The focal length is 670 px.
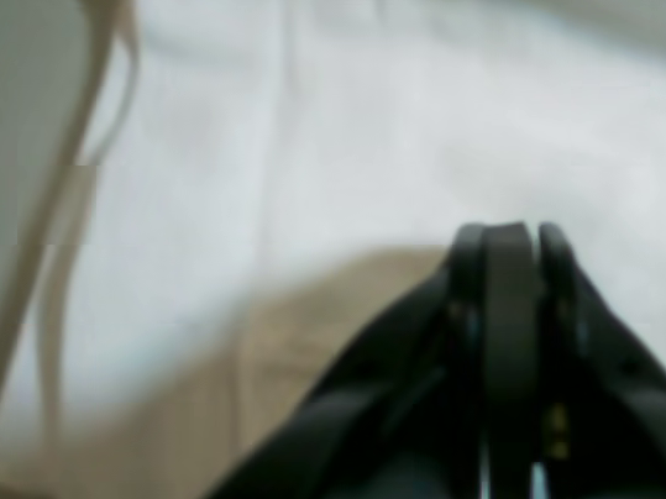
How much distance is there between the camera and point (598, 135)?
0.471 feet

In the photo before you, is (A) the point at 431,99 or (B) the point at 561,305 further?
(A) the point at 431,99

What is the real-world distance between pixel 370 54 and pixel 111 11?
2.44 inches

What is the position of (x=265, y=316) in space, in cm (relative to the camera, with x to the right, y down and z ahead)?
(-1.3, 1.4, 15.0)

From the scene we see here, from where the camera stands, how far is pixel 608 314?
0.302 ft

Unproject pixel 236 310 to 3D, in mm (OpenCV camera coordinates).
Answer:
(-19, 13, 152)

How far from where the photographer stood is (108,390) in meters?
0.155

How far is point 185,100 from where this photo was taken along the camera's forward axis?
16.9 centimetres

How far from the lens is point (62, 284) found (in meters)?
0.164

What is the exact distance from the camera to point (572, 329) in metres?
0.088

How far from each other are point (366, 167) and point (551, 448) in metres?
0.082

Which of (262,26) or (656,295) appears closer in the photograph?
(656,295)

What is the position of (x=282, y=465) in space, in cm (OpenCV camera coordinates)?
(-0.5, 2.2, 7.1)

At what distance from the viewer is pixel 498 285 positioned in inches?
4.02

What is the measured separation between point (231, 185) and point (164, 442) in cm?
5.7

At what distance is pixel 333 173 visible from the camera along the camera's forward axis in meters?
0.156

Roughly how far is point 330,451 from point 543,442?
0.037 m

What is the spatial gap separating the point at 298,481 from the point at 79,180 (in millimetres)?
120

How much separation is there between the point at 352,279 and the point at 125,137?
6.2cm

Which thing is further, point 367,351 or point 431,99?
point 431,99

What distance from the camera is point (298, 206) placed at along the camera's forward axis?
0.510ft
